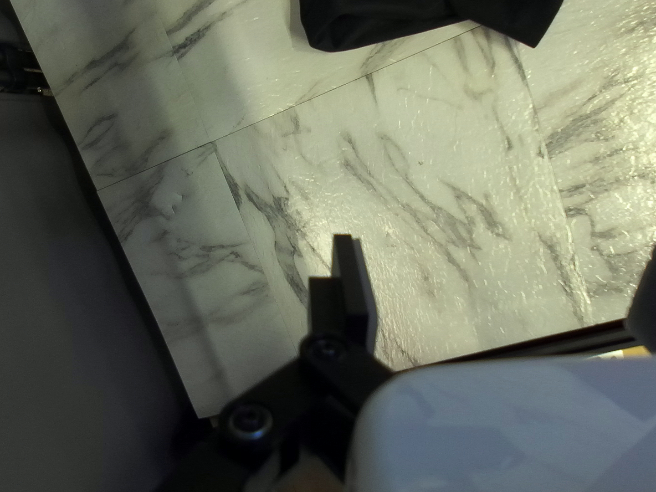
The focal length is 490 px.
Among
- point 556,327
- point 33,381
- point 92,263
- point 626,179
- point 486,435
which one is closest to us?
point 486,435

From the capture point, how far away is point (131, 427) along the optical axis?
527 millimetres

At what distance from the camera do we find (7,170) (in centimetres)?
48.1

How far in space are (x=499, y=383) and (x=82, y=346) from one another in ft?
1.695

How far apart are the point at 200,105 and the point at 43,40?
0.195 meters

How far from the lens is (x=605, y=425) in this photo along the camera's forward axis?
2.72 inches

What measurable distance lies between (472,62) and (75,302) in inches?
18.24

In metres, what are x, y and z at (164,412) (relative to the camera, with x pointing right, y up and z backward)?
(-0.200, -0.204, -0.583)

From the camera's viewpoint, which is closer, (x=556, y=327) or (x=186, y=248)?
(x=556, y=327)

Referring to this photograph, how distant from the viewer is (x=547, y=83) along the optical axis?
1.508 feet

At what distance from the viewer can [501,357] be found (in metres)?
0.527

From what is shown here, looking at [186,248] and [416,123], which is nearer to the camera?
[416,123]

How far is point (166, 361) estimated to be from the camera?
600 millimetres

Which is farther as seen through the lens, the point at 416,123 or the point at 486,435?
the point at 416,123

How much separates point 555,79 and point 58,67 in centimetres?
50.6

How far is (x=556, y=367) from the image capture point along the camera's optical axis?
79mm

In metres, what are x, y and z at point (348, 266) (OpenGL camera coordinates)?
(0.005, -0.005, -0.124)

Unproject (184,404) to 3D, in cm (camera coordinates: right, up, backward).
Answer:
(-18.3, -20.1, -60.9)

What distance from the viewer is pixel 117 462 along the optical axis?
494 millimetres

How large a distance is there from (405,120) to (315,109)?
0.292 ft

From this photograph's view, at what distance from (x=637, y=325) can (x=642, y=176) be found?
1.235ft

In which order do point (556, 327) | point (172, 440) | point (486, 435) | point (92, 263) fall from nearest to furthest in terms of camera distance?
point (486, 435)
point (556, 327)
point (92, 263)
point (172, 440)

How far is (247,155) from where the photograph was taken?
519mm
